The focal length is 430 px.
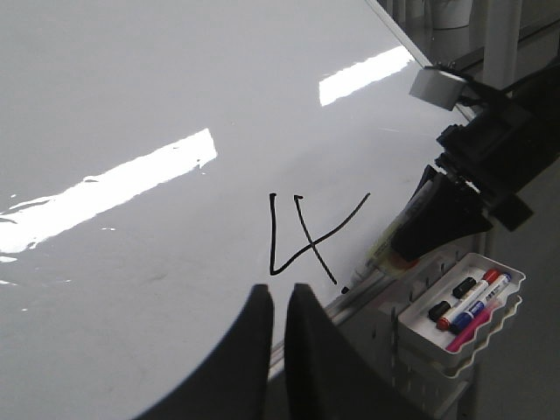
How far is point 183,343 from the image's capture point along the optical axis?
0.336m

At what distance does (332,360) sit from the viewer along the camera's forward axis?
7.7cm

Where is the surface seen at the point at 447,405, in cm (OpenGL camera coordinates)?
(28.5, -36.3, -74.2)

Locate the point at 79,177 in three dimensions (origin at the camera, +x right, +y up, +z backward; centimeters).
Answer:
(-16.7, 1.3, -36.1)

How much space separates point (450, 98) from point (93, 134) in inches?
11.61

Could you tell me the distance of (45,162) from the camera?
35.6cm

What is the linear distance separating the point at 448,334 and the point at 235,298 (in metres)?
0.328

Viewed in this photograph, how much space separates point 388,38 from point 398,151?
191 millimetres

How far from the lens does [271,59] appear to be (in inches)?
20.03

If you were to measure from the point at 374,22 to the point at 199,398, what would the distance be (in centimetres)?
63.3

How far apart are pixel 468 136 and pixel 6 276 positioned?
14.03 inches

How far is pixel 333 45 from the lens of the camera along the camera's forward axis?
0.563m

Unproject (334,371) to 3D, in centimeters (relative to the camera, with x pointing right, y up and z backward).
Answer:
(0.9, -3.0, -7.4)

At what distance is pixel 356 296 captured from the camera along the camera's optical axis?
0.406 m

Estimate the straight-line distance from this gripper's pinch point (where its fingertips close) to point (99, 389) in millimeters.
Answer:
248

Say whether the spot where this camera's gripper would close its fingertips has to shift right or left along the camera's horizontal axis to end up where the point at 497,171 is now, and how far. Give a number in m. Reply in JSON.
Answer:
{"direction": "right", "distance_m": 0.160}

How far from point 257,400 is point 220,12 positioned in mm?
509

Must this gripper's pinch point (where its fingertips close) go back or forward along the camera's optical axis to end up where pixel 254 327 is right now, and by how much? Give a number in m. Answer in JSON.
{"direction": "back", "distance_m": 0.029}

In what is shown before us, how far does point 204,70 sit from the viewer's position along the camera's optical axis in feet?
1.512

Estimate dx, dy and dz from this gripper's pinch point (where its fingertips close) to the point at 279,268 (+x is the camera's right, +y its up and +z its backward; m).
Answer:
(0.000, -0.036, -0.279)

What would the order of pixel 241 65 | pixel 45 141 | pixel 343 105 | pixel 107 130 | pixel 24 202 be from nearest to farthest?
pixel 24 202 → pixel 45 141 → pixel 107 130 → pixel 241 65 → pixel 343 105

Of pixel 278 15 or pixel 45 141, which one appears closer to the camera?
pixel 45 141

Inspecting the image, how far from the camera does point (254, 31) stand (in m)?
0.516

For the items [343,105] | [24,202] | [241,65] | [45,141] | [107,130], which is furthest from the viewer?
[343,105]

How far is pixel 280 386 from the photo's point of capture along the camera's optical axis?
104 millimetres

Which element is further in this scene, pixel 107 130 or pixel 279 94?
pixel 279 94

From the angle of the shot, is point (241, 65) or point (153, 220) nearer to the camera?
point (153, 220)
